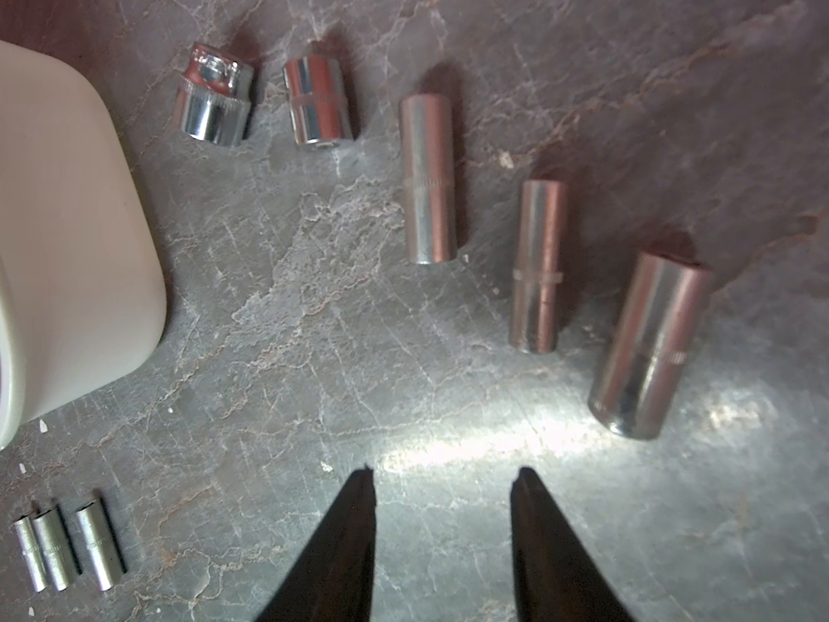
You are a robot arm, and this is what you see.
> If you flipped this picture across its horizontal axis, on which side of the short socket near (314, 83) would the slim chrome socket near (537, 275) be: right or left?
right
> After a left-right flip of the image, is the slim chrome socket near (537, 275) to the right or left of the short socket near (314, 83)?
left
